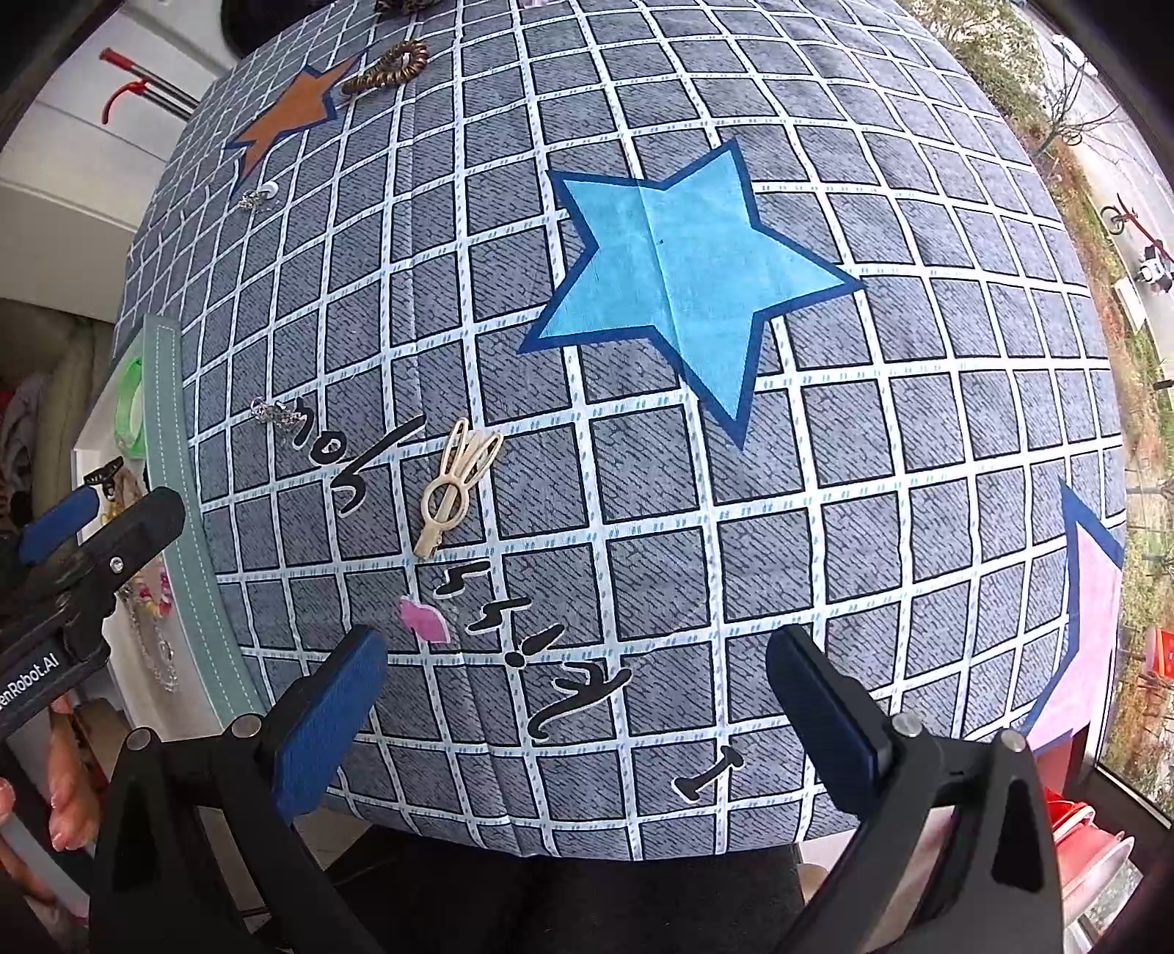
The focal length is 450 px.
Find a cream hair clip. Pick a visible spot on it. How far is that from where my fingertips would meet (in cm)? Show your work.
Where the fingertips would meet: pixel (578, 626), depth ~ 12.9 cm
Cream hair clip: pixel (459, 483), depth ~ 17.0 cm
Forward = object depth - fingertip depth = 17.0 - 12.9 = 4.1 cm
Right of the fingertips ~ -4.5 cm
Down from the fingertips ~ -4.3 cm
Total distance = sqrt(forward**2 + right**2 + down**2) = sqrt(4.1**2 + (-4.5)**2 + (-4.3)**2) = 7.5 cm
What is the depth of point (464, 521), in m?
0.174
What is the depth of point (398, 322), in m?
0.178
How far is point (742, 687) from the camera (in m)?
0.156
